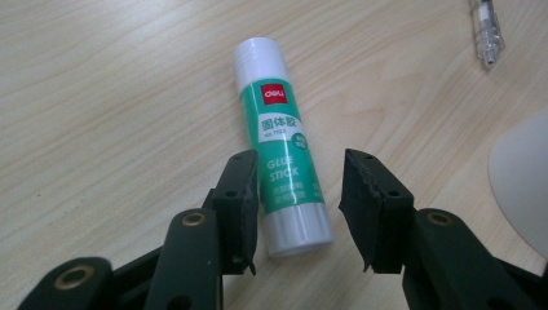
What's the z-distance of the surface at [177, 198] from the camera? 12.3 centimetres
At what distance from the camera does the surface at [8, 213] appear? 11.4 centimetres
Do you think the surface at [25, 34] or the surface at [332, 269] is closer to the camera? the surface at [332, 269]
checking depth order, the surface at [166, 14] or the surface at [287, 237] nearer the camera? the surface at [287, 237]
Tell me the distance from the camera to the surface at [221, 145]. 13.6 centimetres
